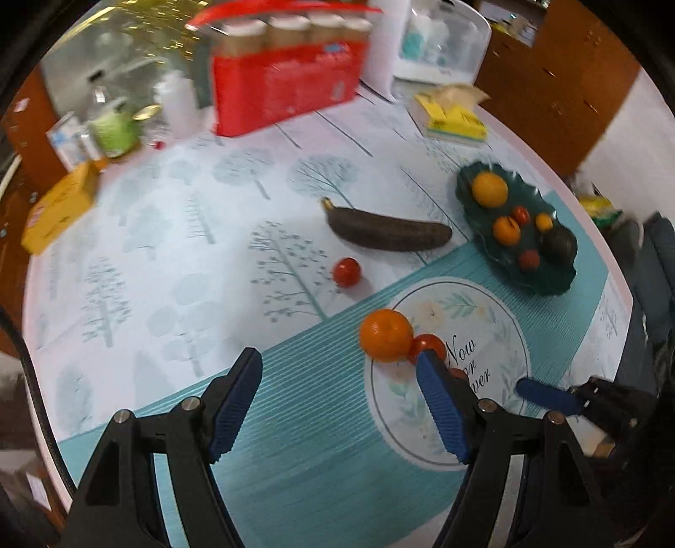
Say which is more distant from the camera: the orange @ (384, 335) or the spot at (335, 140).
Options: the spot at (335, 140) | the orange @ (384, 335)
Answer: the spot at (335, 140)
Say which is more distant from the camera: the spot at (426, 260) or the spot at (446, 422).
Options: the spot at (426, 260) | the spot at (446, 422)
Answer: the spot at (426, 260)
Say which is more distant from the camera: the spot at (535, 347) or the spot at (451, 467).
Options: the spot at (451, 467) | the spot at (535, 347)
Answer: the spot at (535, 347)
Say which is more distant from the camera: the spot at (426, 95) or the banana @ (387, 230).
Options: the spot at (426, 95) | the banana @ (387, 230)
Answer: the spot at (426, 95)
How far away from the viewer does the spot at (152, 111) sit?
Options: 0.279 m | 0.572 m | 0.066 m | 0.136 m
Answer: 0.279 m
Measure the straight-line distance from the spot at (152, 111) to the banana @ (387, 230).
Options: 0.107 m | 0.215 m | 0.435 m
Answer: 0.435 m
